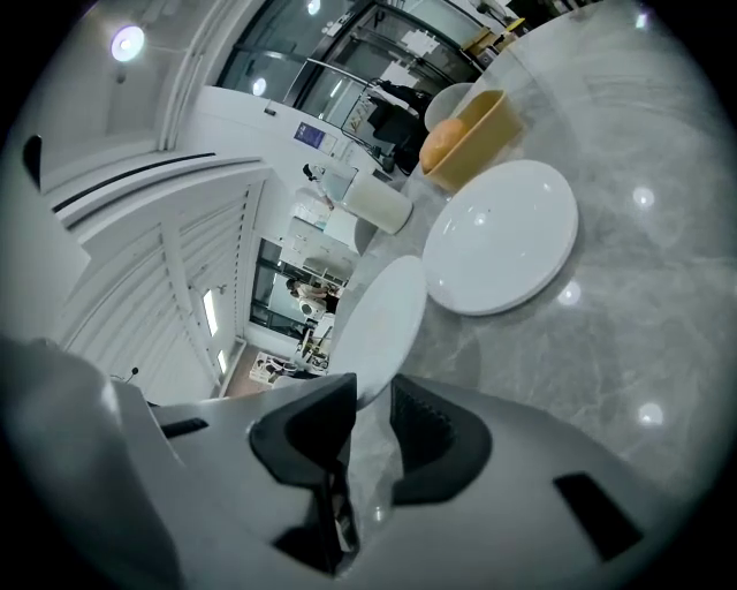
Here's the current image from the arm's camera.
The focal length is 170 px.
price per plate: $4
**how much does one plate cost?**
$4

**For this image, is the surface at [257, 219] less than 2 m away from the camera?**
No.

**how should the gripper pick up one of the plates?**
gently pinch it by the rim

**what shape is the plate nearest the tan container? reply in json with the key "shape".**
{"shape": "round"}

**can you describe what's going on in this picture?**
it's a fisheye view from a gripper with black fingers, reaching toward a shiny grey marbled tabletop with pale round plates and a tan container holding something orange. behind the table is a bright white room with ceiling lights, dark-framed glass and a person in the distance. the whole view is tilted.

